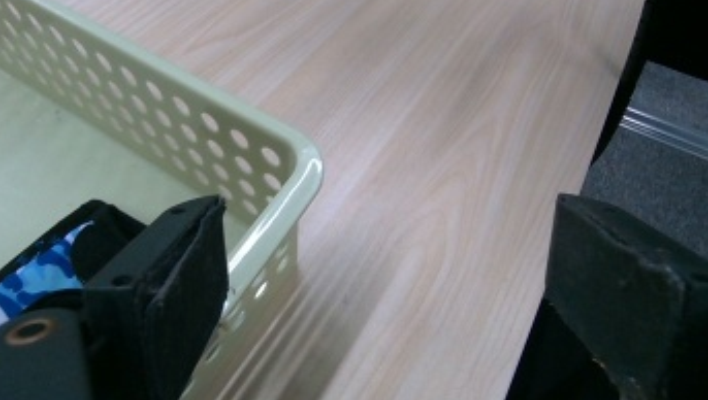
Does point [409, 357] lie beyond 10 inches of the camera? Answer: No
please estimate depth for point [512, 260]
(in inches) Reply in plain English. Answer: The estimated depth of point [512, 260] from the camera is 9.1 inches.
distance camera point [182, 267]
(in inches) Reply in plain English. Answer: Looking through the camera, point [182, 267] is about 2.9 inches away.
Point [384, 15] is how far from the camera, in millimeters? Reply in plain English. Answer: Point [384, 15] has a depth from the camera of 336 millimeters.
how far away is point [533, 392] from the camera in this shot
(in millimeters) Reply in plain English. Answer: Point [533, 392] appears at a camera distance of 305 millimeters.
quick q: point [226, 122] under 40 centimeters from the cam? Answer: Yes
